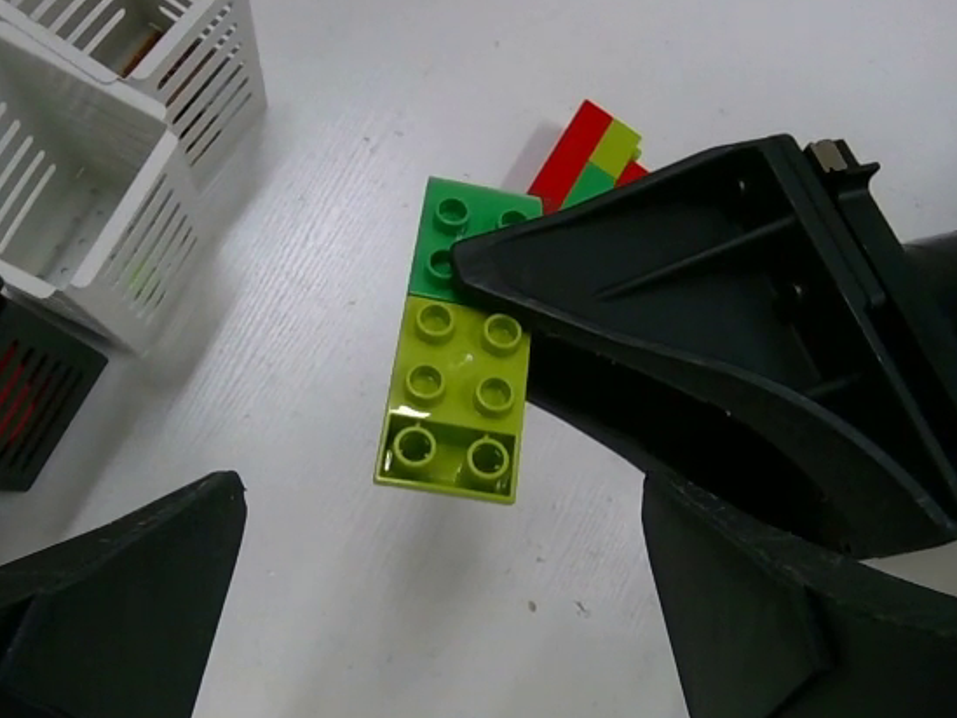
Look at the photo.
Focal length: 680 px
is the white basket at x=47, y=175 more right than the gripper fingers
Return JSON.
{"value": false}

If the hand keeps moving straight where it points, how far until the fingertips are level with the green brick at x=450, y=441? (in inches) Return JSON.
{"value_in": 0.4}

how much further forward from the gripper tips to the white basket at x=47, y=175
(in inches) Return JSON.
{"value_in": 8.3}

